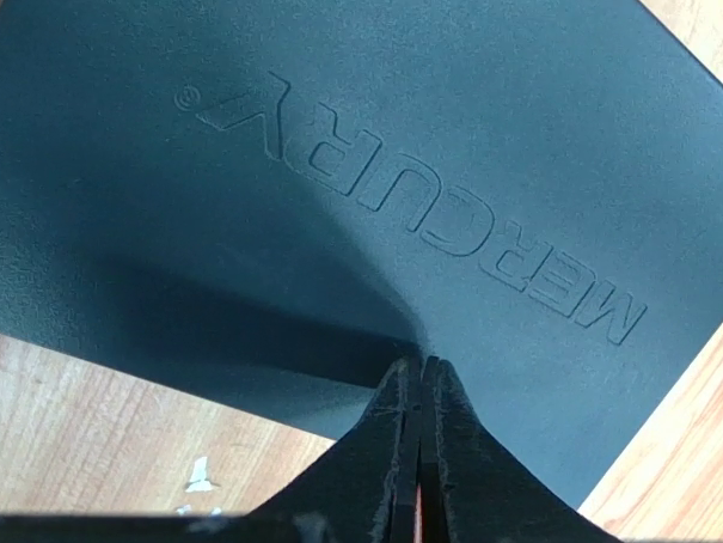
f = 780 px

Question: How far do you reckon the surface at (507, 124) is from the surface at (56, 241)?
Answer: 74 millimetres

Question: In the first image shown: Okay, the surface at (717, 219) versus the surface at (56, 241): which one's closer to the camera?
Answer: The surface at (56, 241)

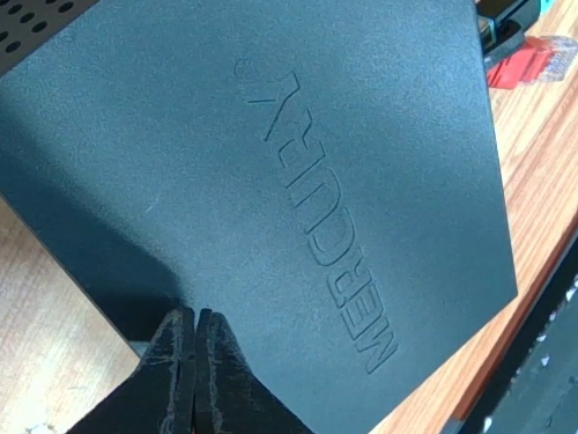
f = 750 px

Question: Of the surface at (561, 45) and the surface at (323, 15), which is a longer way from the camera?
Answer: The surface at (561, 45)

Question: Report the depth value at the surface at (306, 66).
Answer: 140 millimetres

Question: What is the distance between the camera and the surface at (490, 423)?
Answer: 364 millimetres

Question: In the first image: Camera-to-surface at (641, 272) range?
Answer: 157 millimetres

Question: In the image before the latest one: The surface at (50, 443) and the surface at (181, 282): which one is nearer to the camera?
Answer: The surface at (181, 282)

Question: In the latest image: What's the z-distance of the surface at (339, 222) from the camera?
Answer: 166 millimetres

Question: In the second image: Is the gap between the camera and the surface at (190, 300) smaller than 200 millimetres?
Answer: Yes

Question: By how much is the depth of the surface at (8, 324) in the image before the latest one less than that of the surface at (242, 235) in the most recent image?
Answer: 27 millimetres

